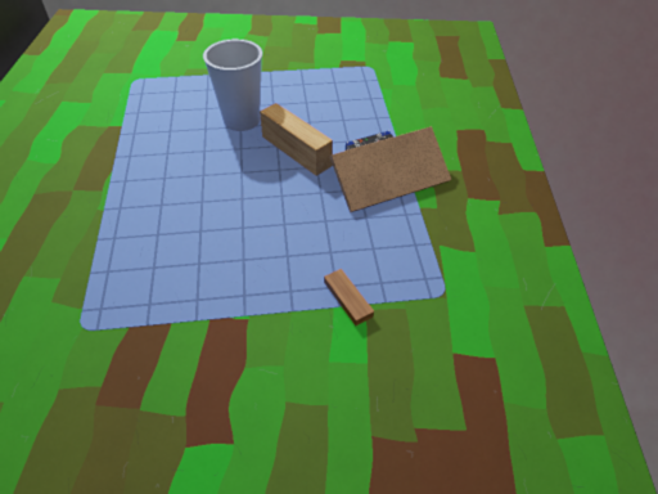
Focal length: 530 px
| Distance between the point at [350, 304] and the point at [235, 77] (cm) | 33.8 |
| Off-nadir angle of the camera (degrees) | 41 |
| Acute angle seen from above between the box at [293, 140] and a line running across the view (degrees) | 46 |
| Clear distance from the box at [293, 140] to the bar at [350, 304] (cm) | 16.5 |
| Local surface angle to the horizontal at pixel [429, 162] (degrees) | 34 |
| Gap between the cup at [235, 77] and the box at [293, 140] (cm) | 2.1 |
